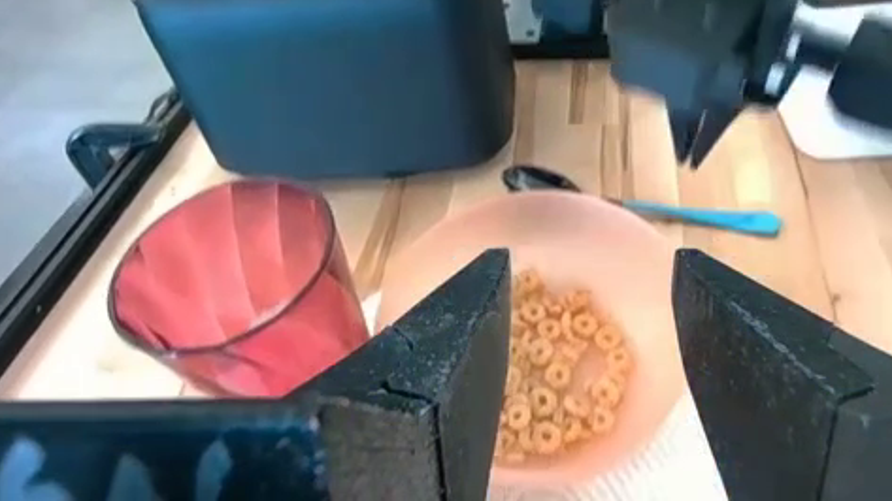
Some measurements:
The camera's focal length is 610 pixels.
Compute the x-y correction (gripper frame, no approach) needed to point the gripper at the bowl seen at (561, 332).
Right by 4 millimetres / down by 170 millimetres
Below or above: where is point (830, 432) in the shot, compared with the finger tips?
Below
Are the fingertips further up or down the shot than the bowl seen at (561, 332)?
Up
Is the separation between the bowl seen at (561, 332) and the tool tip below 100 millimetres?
Nope
